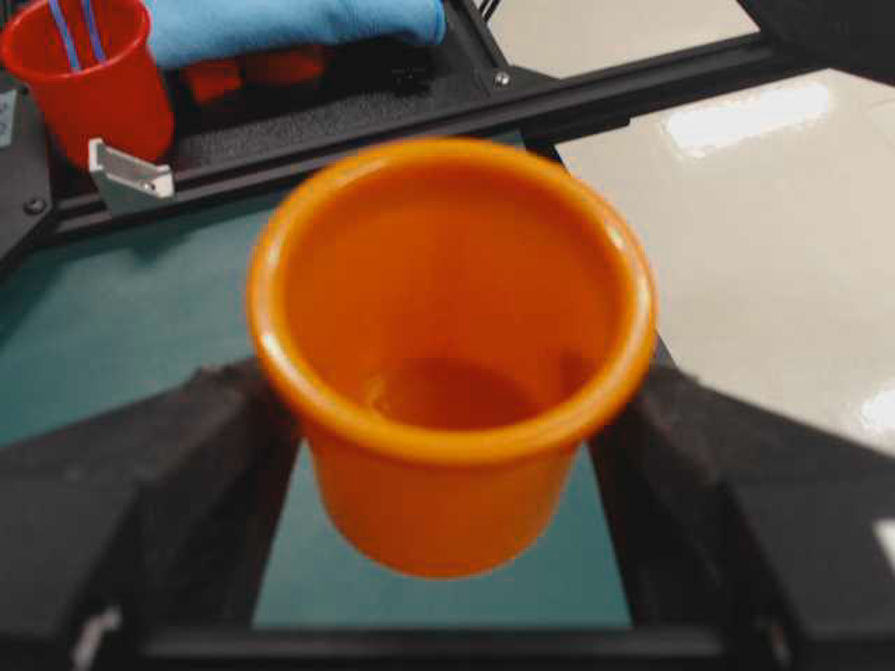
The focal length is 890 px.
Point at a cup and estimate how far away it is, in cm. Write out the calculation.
Location: (113, 101)
Edge pixels: (34, 95), (154, 66)
Size in pixels = √((154 - 34)² + (95 - 66)²) = 123 px
Actual size ≈ 5.2 cm
Depth = focal length × actual size / size in pixels = 890 × 5.2 / 123 = 37.6 cm
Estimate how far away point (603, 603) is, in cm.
29.7
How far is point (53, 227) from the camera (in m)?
0.383
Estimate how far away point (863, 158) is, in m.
1.610
